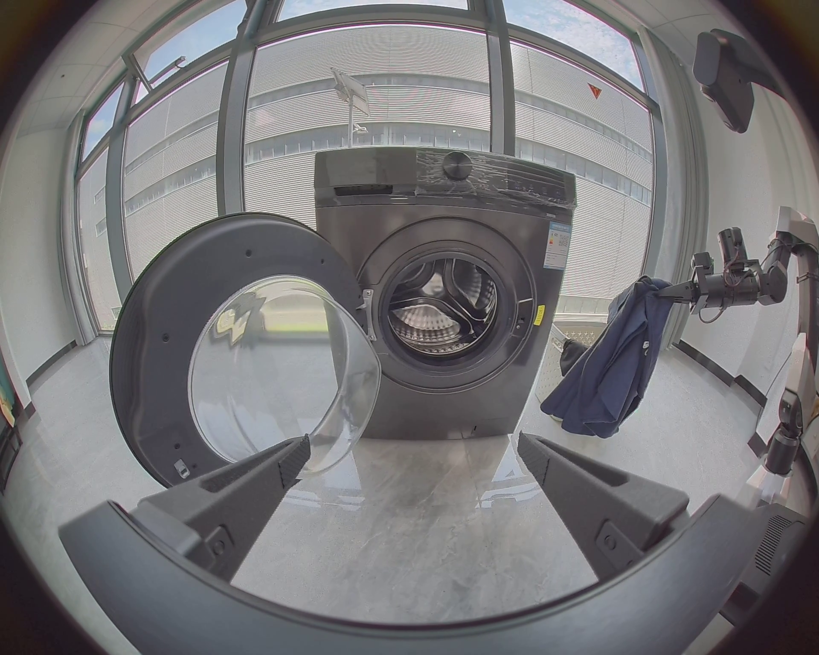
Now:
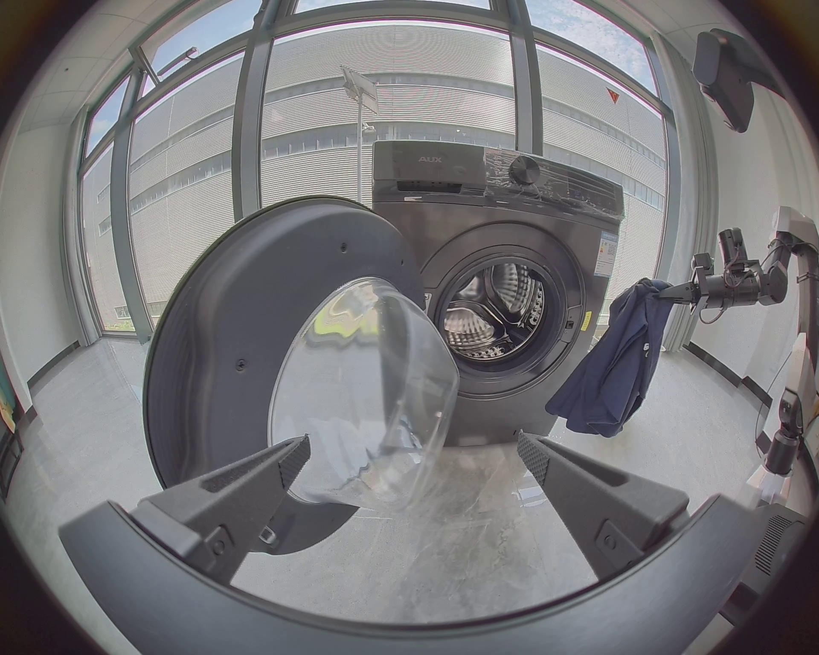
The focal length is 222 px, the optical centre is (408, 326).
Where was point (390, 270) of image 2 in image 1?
[308, 268]
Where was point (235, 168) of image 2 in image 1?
[219, 172]
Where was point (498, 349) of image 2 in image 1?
[461, 345]
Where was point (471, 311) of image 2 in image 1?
[435, 308]
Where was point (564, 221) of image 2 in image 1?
[506, 214]
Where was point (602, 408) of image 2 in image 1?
moved
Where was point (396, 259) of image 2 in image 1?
[315, 258]
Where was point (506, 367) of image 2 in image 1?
[459, 362]
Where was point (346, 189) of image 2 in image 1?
hidden
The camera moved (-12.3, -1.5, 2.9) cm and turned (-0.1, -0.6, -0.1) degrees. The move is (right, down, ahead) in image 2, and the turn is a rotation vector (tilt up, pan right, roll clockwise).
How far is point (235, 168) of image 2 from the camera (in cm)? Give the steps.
Match in image 1: (219, 172)
Lens distortion: too large to triangulate
Depth by eye ≈ 78.9 cm
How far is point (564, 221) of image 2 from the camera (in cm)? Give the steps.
Match in image 1: (506, 214)
Lens distortion: too large to triangulate
Depth by eye ≈ 38.7 cm
